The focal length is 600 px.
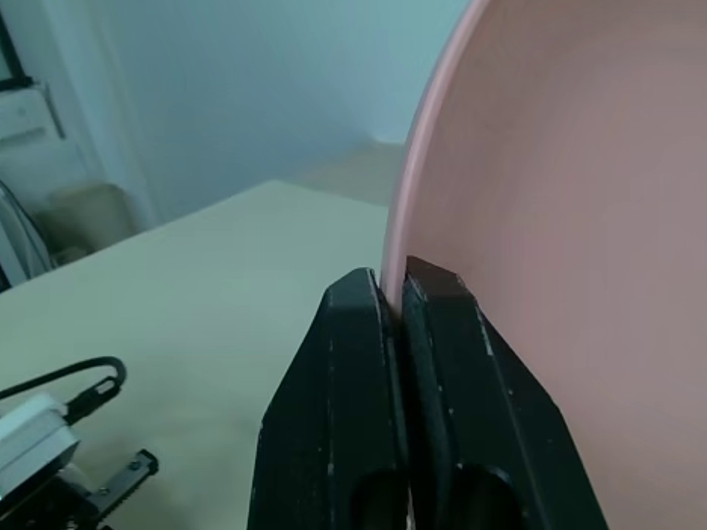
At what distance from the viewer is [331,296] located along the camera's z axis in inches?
3.12

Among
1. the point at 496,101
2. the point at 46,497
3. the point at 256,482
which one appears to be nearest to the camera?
the point at 256,482

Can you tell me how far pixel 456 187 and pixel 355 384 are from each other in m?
0.051

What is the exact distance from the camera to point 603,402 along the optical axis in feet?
0.414

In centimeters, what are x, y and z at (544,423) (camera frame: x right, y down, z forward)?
(2.0, 1.7, 6.4)

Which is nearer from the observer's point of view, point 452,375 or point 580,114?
point 452,375

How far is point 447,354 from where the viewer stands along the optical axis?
69 mm

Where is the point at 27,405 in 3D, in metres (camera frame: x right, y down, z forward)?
(-0.140, 0.061, 0.252)

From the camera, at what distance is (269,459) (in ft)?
0.202

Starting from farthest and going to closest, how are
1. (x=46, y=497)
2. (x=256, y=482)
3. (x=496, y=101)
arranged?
1. (x=46, y=497)
2. (x=496, y=101)
3. (x=256, y=482)

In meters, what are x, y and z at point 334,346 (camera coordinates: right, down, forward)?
(-0.002, 0.010, 0.072)

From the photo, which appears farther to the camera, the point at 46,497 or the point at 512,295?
the point at 46,497

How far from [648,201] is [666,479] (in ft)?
0.210

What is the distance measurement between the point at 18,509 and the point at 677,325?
0.254m

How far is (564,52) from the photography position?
0.367ft

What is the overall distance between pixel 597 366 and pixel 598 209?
0.106 feet

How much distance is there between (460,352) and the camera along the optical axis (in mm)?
69

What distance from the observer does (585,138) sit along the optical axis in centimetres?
11.8

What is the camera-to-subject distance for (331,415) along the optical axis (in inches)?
2.49

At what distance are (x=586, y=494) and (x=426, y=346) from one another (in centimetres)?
2.2

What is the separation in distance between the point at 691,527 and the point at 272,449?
4.96 inches

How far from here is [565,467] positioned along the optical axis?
62 mm

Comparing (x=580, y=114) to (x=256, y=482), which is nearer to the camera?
(x=256, y=482)
